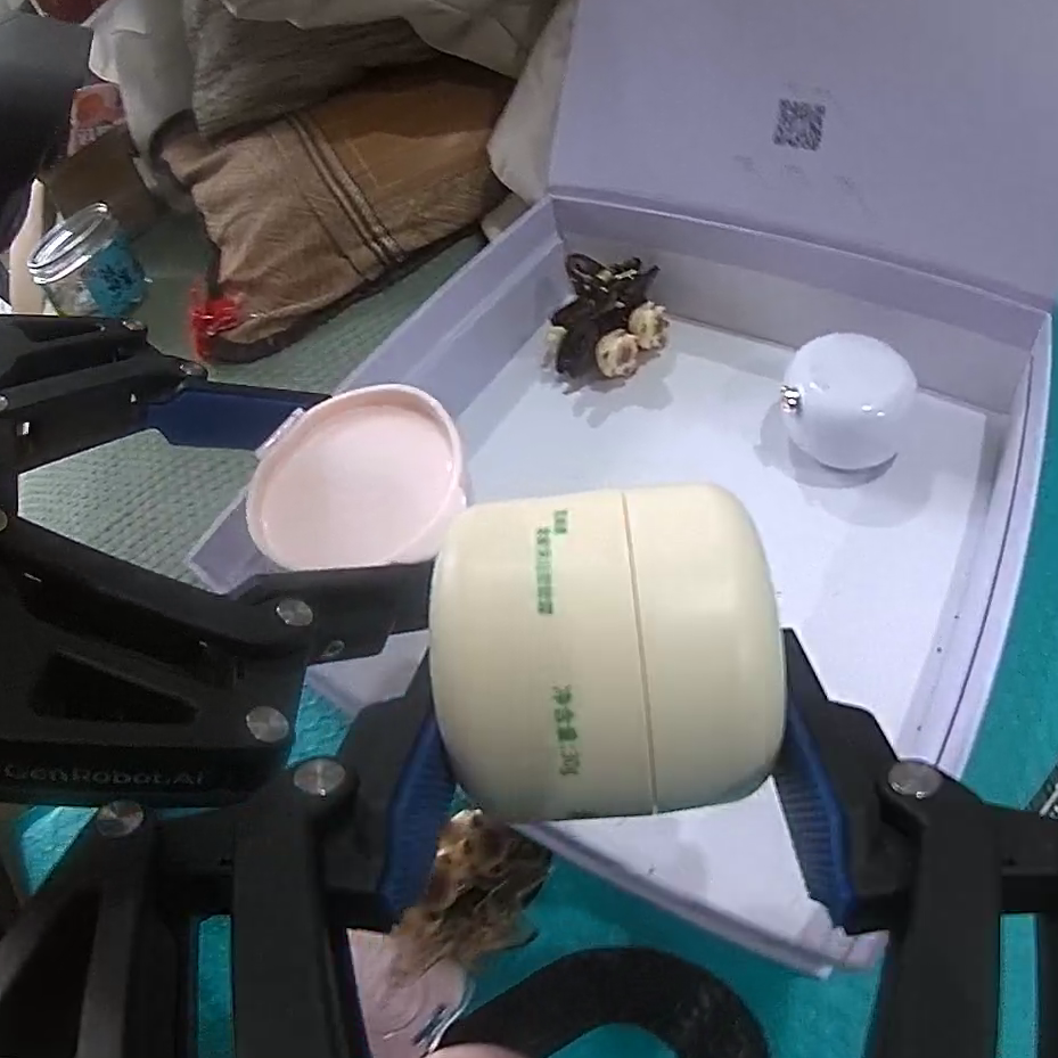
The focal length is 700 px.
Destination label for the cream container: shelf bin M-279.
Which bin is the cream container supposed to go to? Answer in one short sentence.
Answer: It should go to shelf bin M-279.
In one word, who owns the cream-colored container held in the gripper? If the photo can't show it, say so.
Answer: Unknown
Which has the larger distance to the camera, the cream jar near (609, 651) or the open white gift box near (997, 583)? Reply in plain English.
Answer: As for the cream jar near (609, 651) and the open white gift box near (997, 583), the farther away is the open white gift box.
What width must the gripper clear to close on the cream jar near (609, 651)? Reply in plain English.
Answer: The physical width of the cream jar near (609, 651) comes out to 4.9 cm.
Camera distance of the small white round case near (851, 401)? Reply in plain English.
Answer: From the viewpoint of this photo, the small white round case near (851, 401) is 22.5 cm away.
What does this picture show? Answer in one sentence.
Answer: A gripper holds a cream-colored container with green writing over an open pale box that has a round white case and a dark hair accessory inside, while another gripper holds a round pink object.
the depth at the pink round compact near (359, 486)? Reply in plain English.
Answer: Measured from the camera, the pink round compact near (359, 486) is 16.2 cm away.
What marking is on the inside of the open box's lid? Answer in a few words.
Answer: A square QR code
